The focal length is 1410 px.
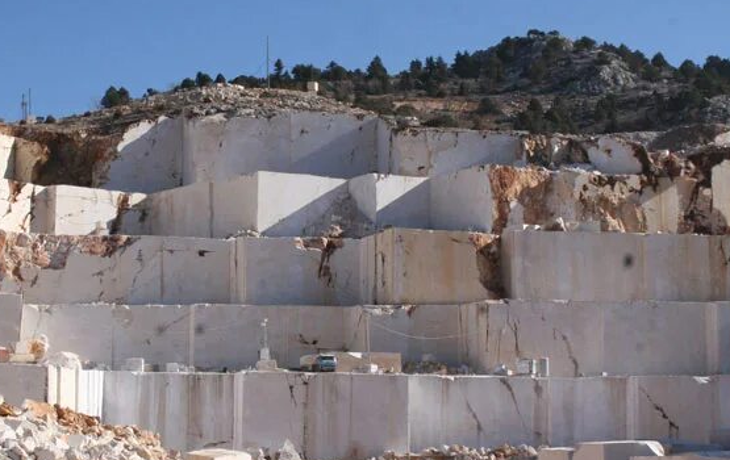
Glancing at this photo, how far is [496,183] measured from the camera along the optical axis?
100.0 feet

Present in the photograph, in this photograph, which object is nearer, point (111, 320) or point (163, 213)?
point (111, 320)

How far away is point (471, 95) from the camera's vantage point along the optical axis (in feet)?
210

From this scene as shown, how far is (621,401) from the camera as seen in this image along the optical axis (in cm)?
2507

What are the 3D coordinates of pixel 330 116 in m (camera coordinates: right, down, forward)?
(-0.85, -2.82, 35.10)

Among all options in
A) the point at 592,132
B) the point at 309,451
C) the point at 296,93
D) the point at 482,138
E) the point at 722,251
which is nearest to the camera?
the point at 309,451

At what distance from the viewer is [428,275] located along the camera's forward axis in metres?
28.1

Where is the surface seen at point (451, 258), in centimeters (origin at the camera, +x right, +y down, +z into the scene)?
(173, 57, 2848)

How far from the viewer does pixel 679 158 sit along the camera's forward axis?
3347cm

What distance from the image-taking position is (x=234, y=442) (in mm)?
23279

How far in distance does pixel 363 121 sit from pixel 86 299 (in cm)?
1019

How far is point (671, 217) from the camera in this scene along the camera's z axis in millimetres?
32135

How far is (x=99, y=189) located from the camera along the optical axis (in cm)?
3169

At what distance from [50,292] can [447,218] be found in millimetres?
8985

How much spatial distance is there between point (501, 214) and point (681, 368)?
5.26m

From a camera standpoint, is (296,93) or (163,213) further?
(296,93)

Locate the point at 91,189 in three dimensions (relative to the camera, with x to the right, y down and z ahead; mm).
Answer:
(-6066, -892, 31110)

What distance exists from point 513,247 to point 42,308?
368 inches

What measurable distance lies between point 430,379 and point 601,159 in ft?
37.7

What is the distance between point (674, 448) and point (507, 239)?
49.7 feet

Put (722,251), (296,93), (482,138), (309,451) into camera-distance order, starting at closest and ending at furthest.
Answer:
(309,451) → (722,251) → (482,138) → (296,93)

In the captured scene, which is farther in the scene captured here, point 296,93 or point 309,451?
point 296,93

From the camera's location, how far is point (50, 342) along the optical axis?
25.8 m
